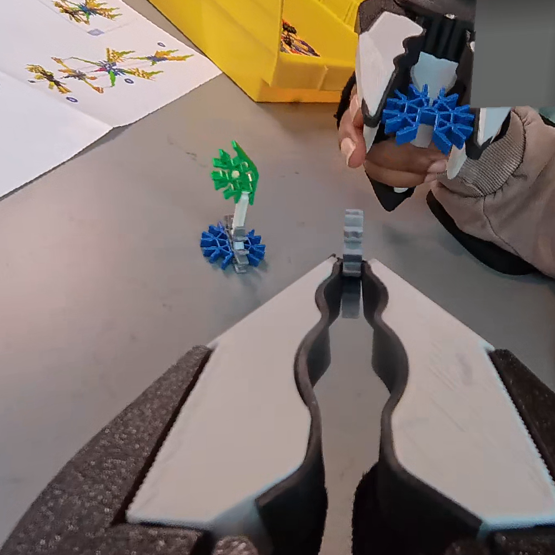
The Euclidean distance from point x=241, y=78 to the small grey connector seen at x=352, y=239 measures 0.349 meters.
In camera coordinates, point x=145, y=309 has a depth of 0.237 meters.
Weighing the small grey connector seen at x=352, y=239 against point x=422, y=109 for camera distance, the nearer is the small grey connector seen at x=352, y=239.
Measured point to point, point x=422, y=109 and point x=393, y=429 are 0.152 meters apart.
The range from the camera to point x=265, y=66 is 0.409 meters.
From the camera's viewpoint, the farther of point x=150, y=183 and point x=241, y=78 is point x=241, y=78.
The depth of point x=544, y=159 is 0.338 meters.
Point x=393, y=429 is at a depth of 0.074 meters.
